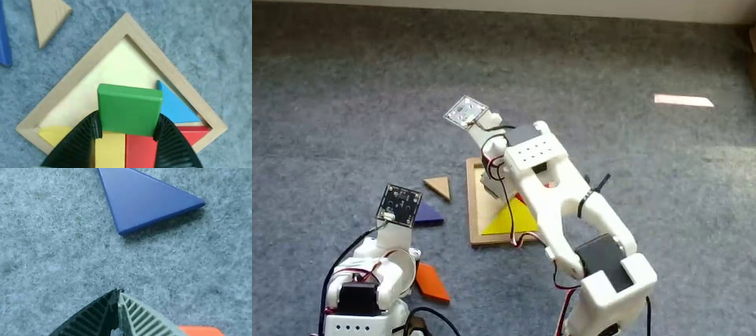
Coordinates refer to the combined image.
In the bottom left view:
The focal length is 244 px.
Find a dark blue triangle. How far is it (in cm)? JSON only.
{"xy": [143, 196], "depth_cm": 12.4}
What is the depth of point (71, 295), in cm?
13.6
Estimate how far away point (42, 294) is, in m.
0.14
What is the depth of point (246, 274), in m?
0.12
